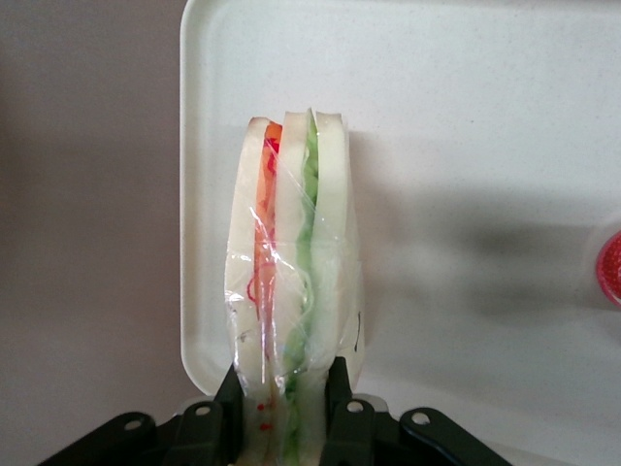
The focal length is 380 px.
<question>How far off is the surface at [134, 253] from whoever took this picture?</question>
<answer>264 millimeters.</answer>
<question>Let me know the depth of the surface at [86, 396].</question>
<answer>320 millimeters.</answer>
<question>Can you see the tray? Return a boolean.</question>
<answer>True</answer>
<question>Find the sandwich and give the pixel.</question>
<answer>[290, 261]</answer>
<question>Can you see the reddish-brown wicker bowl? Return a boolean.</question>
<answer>False</answer>
